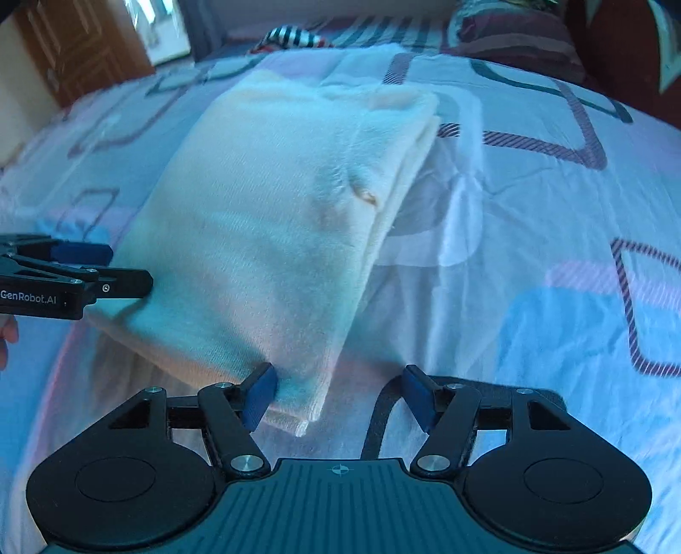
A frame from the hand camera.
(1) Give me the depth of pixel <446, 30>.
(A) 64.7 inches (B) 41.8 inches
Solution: B
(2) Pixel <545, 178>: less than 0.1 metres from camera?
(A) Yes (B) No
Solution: B
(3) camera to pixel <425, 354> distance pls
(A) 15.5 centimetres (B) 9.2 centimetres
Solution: A
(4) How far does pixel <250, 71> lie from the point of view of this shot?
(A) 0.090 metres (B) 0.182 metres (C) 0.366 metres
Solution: C
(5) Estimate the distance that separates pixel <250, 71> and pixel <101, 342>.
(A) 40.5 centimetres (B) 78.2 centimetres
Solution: A
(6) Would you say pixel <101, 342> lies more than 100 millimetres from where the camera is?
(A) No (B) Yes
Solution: B
